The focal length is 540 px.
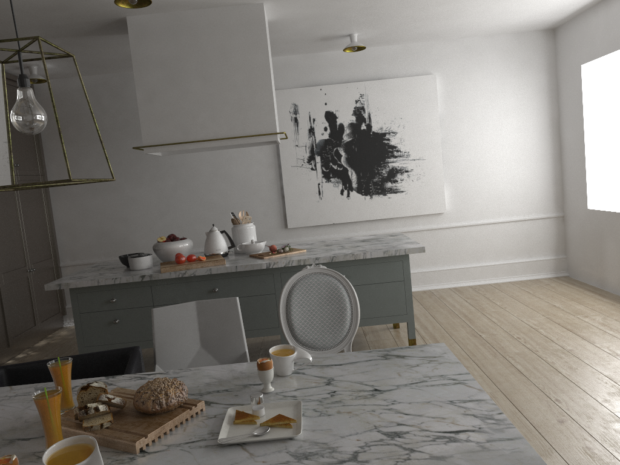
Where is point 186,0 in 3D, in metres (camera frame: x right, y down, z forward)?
(-0.76, -1.43, 3.33)

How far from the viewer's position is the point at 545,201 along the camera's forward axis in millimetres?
5252

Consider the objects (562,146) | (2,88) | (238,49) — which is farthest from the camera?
(562,146)

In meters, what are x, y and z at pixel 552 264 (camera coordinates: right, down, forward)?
(2.39, 0.31, 5.29)

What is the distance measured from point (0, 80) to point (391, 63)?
13.5ft

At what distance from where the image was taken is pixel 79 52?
13.9ft

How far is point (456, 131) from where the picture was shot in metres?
5.17

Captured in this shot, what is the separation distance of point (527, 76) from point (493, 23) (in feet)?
2.45

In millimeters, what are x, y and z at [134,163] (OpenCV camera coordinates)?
(-1693, -667, 5169)

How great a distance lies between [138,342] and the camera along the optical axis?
3447 millimetres

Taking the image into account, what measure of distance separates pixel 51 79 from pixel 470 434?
5100 mm

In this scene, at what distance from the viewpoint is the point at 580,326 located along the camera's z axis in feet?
12.3

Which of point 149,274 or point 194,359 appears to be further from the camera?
point 149,274

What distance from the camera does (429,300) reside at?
489 cm

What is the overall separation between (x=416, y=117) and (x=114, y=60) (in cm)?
277

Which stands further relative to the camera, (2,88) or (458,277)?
(458,277)

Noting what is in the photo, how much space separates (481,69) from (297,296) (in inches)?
146

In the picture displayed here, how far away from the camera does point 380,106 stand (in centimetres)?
510

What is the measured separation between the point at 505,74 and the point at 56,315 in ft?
16.0

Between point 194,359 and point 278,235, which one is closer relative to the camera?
point 194,359

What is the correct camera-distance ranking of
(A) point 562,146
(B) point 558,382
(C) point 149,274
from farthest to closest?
(A) point 562,146, (C) point 149,274, (B) point 558,382

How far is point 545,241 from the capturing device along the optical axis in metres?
5.29

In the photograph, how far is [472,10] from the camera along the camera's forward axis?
4179 millimetres
